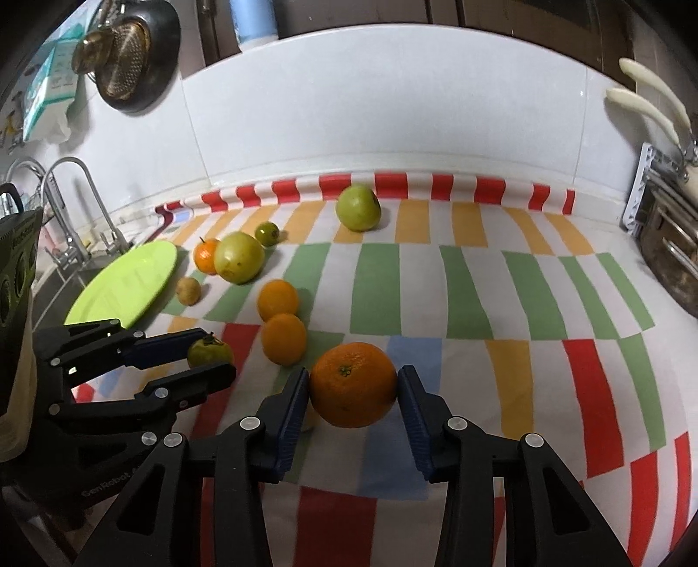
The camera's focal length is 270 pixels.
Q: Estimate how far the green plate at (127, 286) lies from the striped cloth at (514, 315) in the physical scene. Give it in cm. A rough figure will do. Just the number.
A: 45
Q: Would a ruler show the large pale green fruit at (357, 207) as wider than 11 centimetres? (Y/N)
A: N
